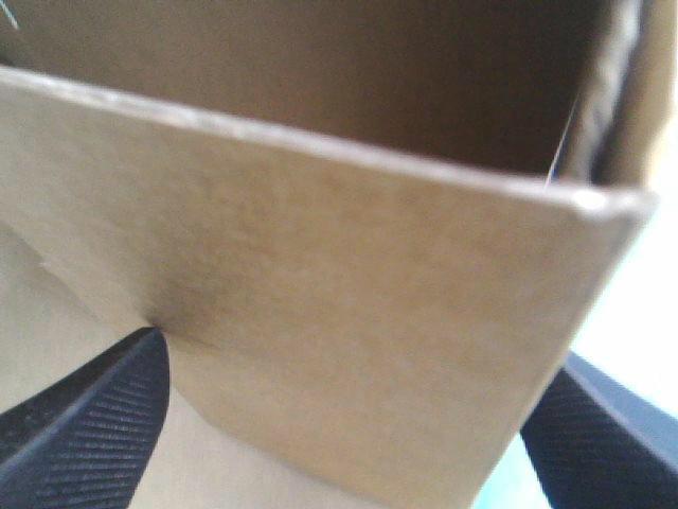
### Which is closer to the camera if you compare the surface at (x=291, y=476) and the surface at (x=197, y=300)?
surface at (x=197, y=300)

### Can you tell how far the surface at (x=663, y=443) is from the camera in metres? Leave out the unit.
0.077

### Is the camera closer to the surface at (x=76, y=428) than to the surface at (x=53, y=295)? True or false?
true

### Give the depth of the surface at (x=510, y=435) relative to the camera. Report lengths in metres. Leave out the unit.
0.094

### Depth of the surface at (x=239, y=282) from the viewer in metres? Leave out the unit.
0.087

### What is the direct line distance between the surface at (x=53, y=295) and the surface at (x=510, y=435) in metres? Leave out the unit.
0.257

